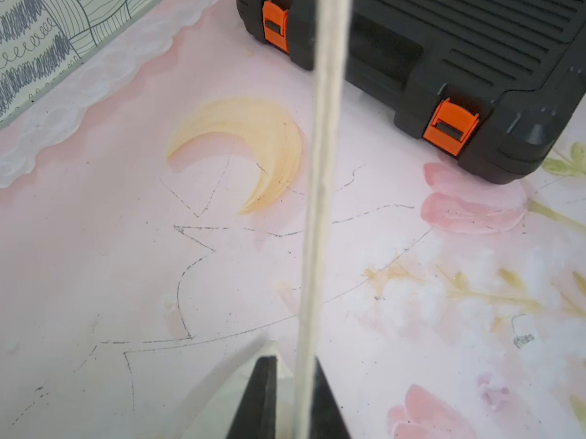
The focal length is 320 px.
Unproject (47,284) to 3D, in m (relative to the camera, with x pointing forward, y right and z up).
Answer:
(0.302, -0.230, -0.056)

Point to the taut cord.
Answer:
(324, 156)

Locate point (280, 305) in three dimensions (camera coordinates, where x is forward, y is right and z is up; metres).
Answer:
(0.286, -0.012, -0.068)

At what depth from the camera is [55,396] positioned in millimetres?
267

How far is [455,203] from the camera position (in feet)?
1.037

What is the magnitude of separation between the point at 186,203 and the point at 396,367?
0.237m

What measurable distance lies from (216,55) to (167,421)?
0.382 meters

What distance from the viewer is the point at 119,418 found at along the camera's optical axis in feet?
0.851

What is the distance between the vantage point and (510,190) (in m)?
0.319

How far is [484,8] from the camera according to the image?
1.021 ft

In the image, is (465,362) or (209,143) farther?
(209,143)

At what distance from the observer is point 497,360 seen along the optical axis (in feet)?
0.865

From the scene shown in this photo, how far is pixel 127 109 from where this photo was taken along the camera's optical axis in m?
0.382

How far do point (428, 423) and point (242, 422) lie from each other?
0.231m

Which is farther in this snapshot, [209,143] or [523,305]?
[209,143]

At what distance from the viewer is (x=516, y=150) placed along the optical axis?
26.8cm

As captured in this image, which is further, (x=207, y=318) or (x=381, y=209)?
(x=381, y=209)

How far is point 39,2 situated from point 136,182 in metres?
0.258
